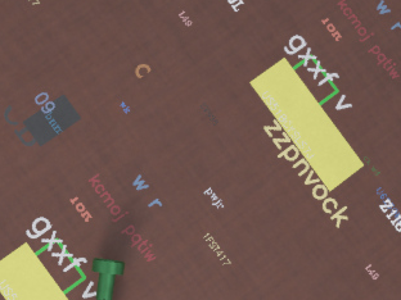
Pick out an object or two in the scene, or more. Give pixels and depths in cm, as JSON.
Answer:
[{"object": "bolt", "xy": [104, 294], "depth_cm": 27.1}]

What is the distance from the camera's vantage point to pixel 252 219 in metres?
0.30

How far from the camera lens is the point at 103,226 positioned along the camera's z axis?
0.29 m

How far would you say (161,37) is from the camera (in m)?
0.31

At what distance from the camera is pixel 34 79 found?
0.29m

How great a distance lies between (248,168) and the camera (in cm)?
30.3

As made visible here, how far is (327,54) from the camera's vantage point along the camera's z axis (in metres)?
0.32

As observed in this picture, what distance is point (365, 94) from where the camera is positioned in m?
0.32
